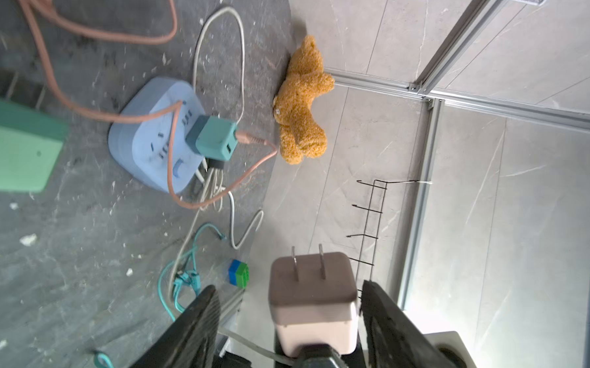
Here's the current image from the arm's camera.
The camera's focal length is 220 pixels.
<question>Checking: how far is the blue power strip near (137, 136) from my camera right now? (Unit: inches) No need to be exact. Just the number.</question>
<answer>7</answer>
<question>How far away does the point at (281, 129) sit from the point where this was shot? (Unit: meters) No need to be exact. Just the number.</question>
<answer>0.60</answer>
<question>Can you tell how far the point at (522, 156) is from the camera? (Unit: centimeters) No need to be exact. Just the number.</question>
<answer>67</answer>
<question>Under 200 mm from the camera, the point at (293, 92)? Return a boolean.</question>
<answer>false</answer>
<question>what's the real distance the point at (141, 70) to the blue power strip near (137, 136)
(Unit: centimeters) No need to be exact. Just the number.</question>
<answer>7</answer>
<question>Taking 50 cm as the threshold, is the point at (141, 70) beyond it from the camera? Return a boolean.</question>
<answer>false</answer>
